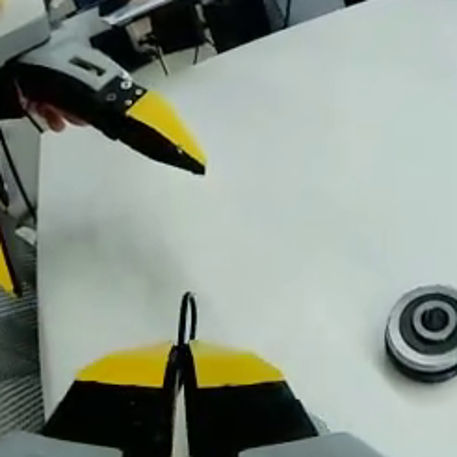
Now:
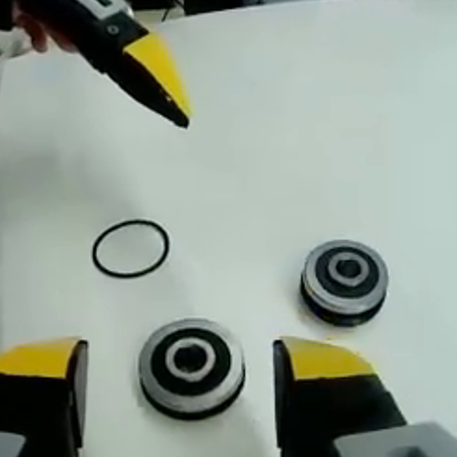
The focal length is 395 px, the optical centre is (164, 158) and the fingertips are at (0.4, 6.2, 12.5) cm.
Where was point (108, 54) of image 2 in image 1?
[114, 121]
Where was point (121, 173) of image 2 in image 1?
[164, 237]
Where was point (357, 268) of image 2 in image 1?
[444, 317]
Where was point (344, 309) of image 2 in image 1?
[434, 366]
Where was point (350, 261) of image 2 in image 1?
[435, 309]
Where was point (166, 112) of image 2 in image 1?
[182, 164]
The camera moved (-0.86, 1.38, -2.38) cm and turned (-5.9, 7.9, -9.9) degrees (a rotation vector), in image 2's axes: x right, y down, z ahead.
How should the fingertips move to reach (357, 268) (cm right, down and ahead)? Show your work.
Match in image 1: (444, 317)
Lens distortion: too large to triangulate
Depth ≈ 16.3 cm
Right of the camera ≈ 9.0 cm
Down from the camera ≈ 5.1 cm
From the fingertips = (right, down, depth) - fingertips = (9.0, 5.1, 16.3) - (0.4, 6.2, 12.5) = (8.6, -1.1, 3.8) cm
Between the fingers? no
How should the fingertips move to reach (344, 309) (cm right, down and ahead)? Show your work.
Match in image 1: (434, 366)
Lens distortion: too large to triangulate
Depth ≈ 15.0 cm
Right of the camera ≈ 7.8 cm
Down from the camera ≈ 6.5 cm
From the fingertips = (right, down, depth) - fingertips = (7.8, 6.5, 15.0) - (0.4, 6.2, 12.5) = (7.4, 0.3, 2.5) cm
Between the fingers? no
